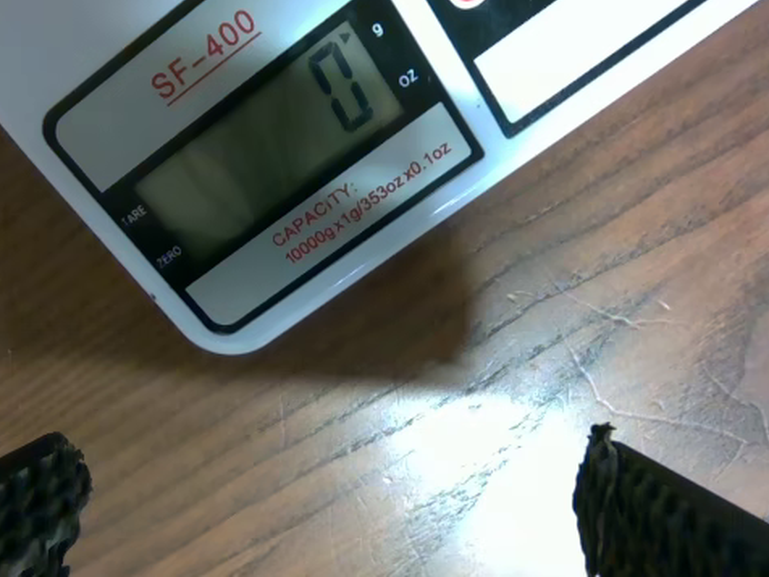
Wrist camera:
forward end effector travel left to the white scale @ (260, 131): 34mm
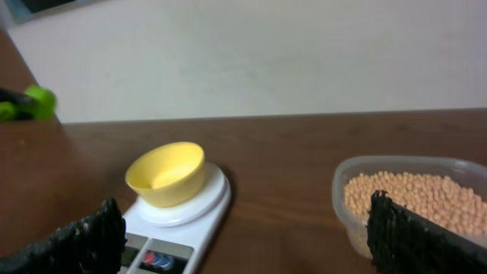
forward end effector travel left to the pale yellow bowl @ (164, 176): 276mm
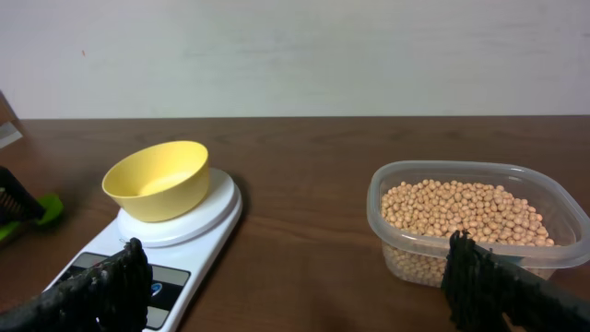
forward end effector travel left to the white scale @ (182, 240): 174mm
